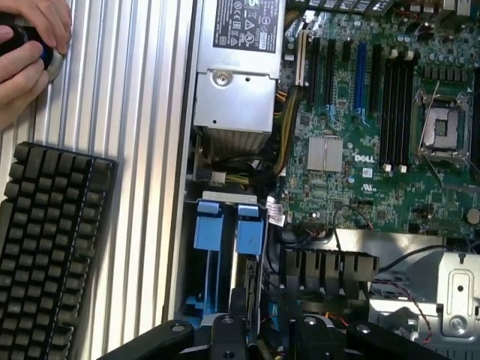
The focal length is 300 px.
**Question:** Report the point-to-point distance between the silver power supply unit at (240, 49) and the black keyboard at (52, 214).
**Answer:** 29.2 cm.

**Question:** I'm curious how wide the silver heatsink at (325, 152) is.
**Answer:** 4.2 cm.

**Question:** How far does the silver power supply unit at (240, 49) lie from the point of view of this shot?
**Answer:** 23.2 cm.

